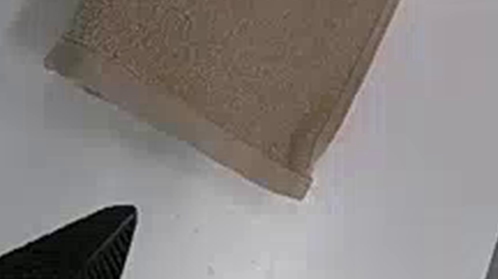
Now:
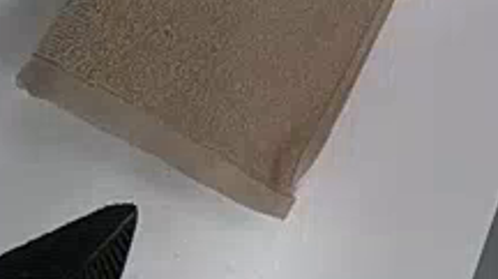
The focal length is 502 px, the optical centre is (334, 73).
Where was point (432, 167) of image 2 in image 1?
[455, 133]
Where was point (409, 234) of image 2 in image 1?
[435, 198]
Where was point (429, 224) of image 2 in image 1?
[454, 189]
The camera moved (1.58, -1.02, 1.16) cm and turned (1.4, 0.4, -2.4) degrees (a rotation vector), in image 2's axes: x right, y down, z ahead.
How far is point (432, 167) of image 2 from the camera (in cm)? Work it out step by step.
In image 1: (455, 133)
Lens distortion: small
With the camera's turn undone = (455, 133) rotated by (-1.4, -0.4, 2.4) degrees = (449, 150)
Disparity in x = 449 - 432 = 17 px
Pixels from centre = 449 - 334 = 115 px
Depth = (focal length * move right - pixels from centre * move ahead) / disparity = (502 * 1.58 - 115 * 1.16) / 17 = (793.16 - 133.4) / 17 = 659.76 / 17 = 38.8 cm
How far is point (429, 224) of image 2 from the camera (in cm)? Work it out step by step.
In image 1: (454, 189)
Lens distortion: small
With the camera's turn undone = (454, 189) rotated by (-1.4, -0.4, 2.4) degrees = (446, 207)
Disparity in x = 446 - 429 = 17 px
Pixels from centre = 446 - 334 = 112 px
Depth = (focal length * move right - pixels from centre * move ahead) / disparity = (502 * 1.58 - 112 * 1.16) / 17 = (793.16 - 129.92) / 17 = 663.24 / 17 = 39.0 cm
